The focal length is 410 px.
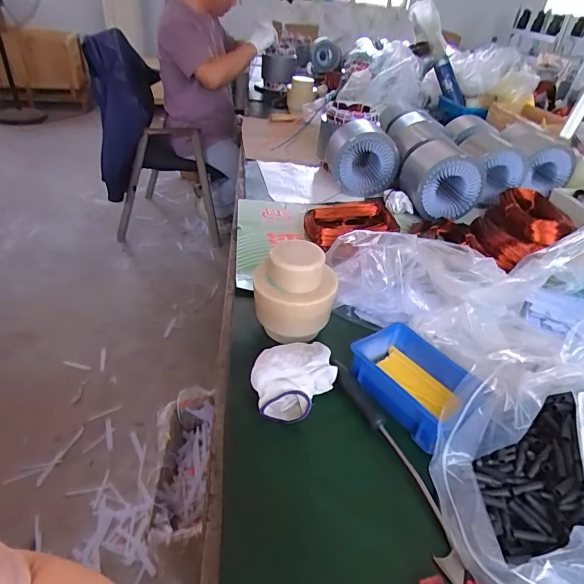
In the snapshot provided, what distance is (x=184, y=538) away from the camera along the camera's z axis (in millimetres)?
866

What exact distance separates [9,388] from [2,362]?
10.7 centimetres

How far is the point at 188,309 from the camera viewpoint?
1.944 metres

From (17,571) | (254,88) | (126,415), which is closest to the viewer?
(17,571)

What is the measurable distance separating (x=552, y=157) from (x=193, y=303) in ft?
4.979

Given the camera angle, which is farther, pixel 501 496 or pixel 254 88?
pixel 254 88

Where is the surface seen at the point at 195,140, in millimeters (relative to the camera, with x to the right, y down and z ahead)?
(-483, -762, 2079)

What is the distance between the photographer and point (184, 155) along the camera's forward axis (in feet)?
6.959

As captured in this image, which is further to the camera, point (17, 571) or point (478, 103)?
point (478, 103)

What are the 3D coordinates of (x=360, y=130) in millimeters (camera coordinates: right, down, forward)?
(177, -417, 1064)

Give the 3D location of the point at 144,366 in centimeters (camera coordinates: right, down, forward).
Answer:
(-57.0, 28.6, 159.3)

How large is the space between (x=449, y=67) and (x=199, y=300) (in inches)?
63.03

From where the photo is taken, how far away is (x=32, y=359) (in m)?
1.578

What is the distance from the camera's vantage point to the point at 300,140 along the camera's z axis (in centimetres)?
137.3

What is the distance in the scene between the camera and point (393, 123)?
50.56 inches

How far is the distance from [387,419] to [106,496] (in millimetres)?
1028

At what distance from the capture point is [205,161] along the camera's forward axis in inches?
86.76

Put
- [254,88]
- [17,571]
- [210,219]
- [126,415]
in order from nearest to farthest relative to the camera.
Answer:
[17,571], [126,415], [254,88], [210,219]

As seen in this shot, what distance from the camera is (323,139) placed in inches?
46.81

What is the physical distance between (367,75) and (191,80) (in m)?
0.723

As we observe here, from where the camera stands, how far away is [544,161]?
1.106 metres

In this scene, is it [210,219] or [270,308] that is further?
[210,219]

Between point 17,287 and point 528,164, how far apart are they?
1921mm
